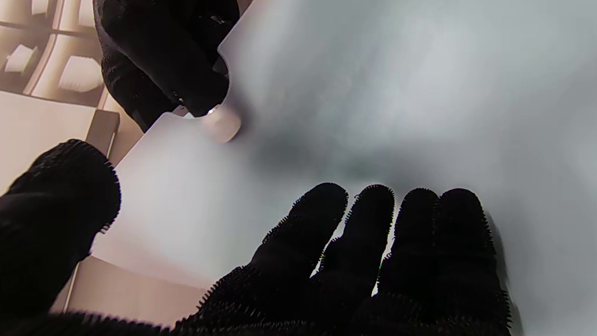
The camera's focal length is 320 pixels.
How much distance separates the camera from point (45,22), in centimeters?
66.8 cm
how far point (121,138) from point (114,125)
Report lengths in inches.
1.2 in
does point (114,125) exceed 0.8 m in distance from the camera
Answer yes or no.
no
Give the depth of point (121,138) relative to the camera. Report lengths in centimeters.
66.2 cm
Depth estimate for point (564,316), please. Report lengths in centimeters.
9.6 cm
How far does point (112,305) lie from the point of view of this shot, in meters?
0.533 m
